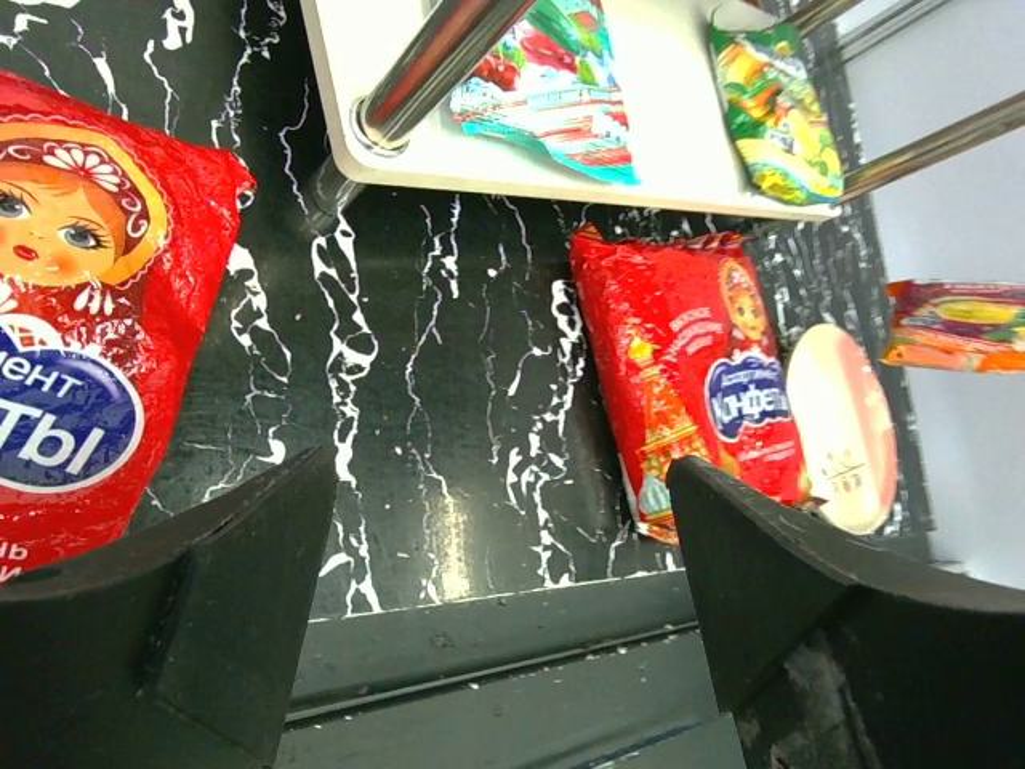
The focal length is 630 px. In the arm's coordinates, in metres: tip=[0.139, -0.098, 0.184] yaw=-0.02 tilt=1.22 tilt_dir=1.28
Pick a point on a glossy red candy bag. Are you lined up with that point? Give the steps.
Glossy red candy bag: pixel (675, 313)
Where the gripper would land if lowered vertically: (279, 512)
Gap right in the picture ≈ 0.232 m
Gap up in the picture ≈ 0.142 m
Picture right, in the arm's axes = (cos(yaw), sin(yaw)) = (cos(-0.02), sin(-0.02)) = (1.000, -0.020)
Picture up, in the arm's axes = (-sin(yaw), cos(yaw)) = (0.020, 1.000)
Move = gap right · picture right + gap up · picture up = 0.232 · (1.000, -0.020) + 0.142 · (0.020, 1.000) = (0.235, 0.137) m
Target = tip + move = (0.139, -0.098) + (0.235, 0.137) = (0.374, 0.039) m
Distance to move = √(0.235² + 0.137²) = 0.272 m
Lined up (within 0.02 m)? 0.272 ≥ 0.02, so no
